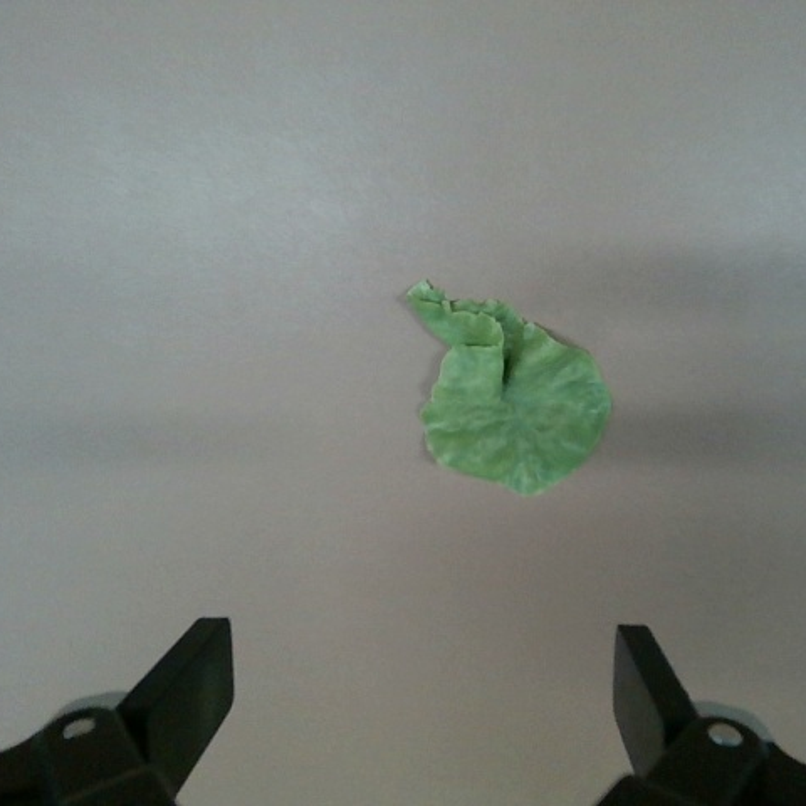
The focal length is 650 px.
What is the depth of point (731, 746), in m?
0.10
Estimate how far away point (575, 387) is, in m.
0.40
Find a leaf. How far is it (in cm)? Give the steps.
Location: (514, 415)
Endpoints: (465, 472), (520, 320)
Size in the image = √((520 - 465)² + (472 - 320)²) = 162 px
Actual size ≈ 10.2 cm
Depth = focal length × actual size / size in the image = 650 × 10.2 / 162 = 40.9 cm
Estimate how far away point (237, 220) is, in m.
0.38
